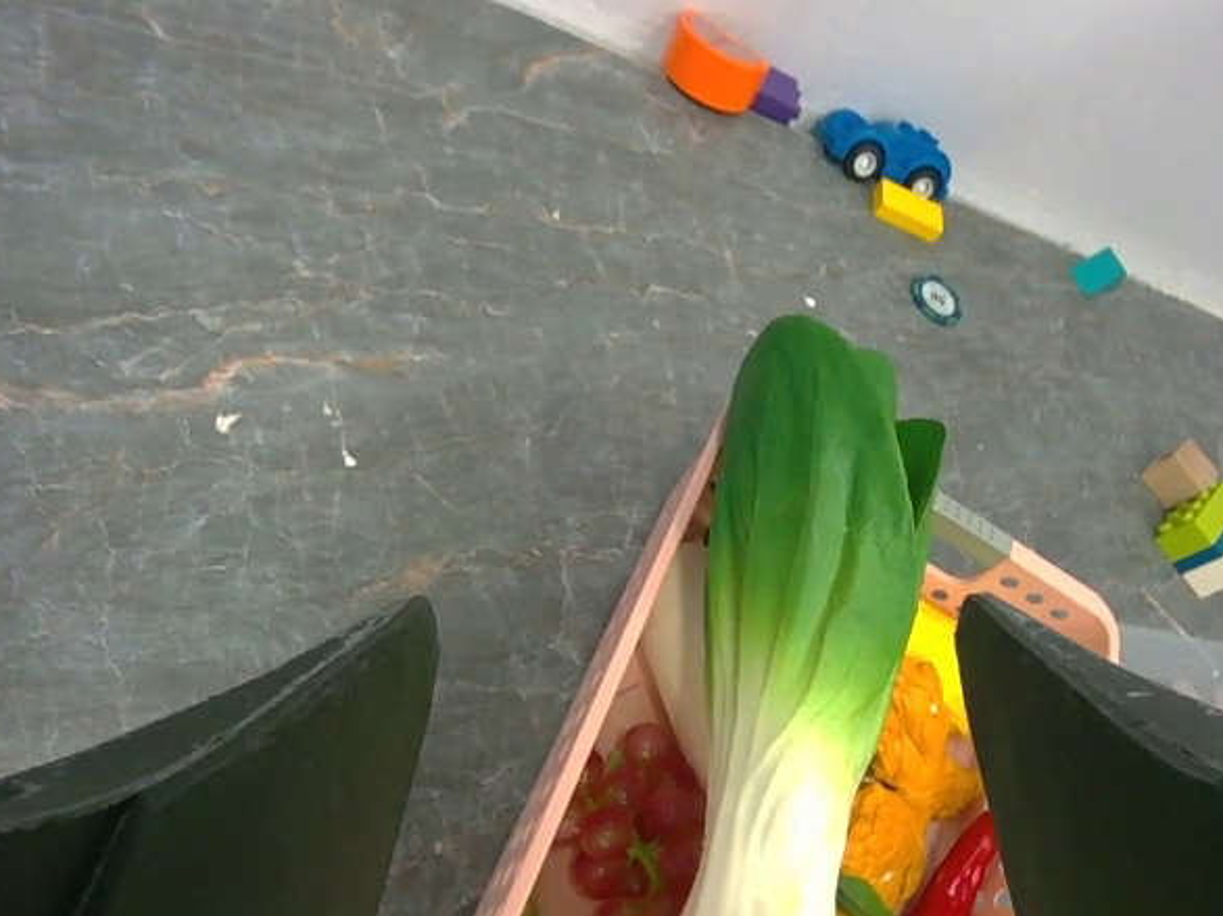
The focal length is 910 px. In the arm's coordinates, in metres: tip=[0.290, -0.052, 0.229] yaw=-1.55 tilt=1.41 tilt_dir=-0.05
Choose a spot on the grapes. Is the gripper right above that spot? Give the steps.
Grapes: pixel (629, 796)
Where the gripper would land: (435, 831)
Error right in the image ~ 0.061 m
Error up in the image ~ 0.011 m
Image right, in the arm's axes = (cos(yaw), sin(yaw)) = (cos(-1.55), sin(-1.55)) = (0.021, -1.000)
Image up, in the arm's axes = (-sin(yaw), cos(yaw)) = (1.000, 0.021)
Move = error right * image right + error up * image up = 0.061 * (0.021, -1.000) + 0.011 * (1.000, 0.021) = (0.012, -0.061) m
New position = tip + move = (0.290, -0.052) + (0.012, -0.061) = (0.302, -0.113) m
Distance to move = sqrt(0.012**2 + (-0.061)**2) = 0.062 m
Lined up (within 0.02 m)? 0.062 >= 0.02, so no
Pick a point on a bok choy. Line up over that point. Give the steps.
Bok choy: pixel (806, 606)
Where the gripper would land: (435, 831)
Error right in the image ~ 0.082 m
Error up in the image ~ 0.053 m
Image right, in the arm's axes = (cos(yaw), sin(yaw)) = (cos(-1.55), sin(-1.55)) = (0.021, -1.000)
Image up, in the arm's axes = (-sin(yaw), cos(yaw)) = (1.000, 0.021)
Move = error right * image right + error up * image up = 0.082 * (0.021, -1.000) + 0.053 * (1.000, 0.021) = (0.055, -0.081) m
New position = tip + move = (0.290, -0.052) + (0.055, -0.081) = (0.345, -0.133) m
Distance to move = sqrt(0.055**2 + (-0.081)**2) = 0.098 m
Lined up before the move (within 0.02 m)? 0.098 >= 0.02, so no
